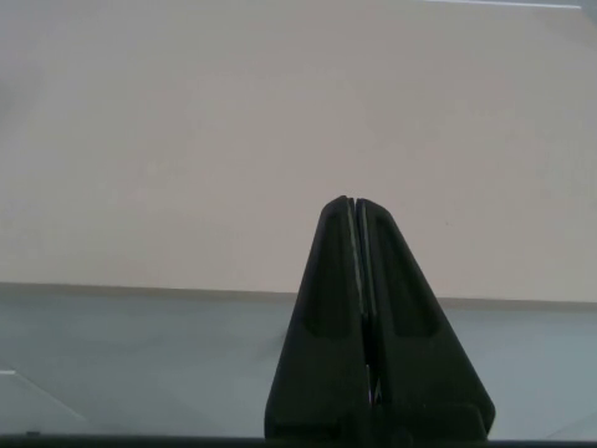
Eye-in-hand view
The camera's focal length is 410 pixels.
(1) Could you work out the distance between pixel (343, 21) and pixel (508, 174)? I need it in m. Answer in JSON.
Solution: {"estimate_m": 0.351}
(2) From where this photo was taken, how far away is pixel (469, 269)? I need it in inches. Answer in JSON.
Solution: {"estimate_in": 12.5}
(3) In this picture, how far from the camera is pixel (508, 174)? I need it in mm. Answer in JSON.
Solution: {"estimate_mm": 387}
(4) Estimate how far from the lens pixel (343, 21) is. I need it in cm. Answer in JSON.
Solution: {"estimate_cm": 59.3}
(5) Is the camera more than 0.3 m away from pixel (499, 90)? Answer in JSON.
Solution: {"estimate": true}
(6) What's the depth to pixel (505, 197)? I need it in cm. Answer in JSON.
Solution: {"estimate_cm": 36.7}
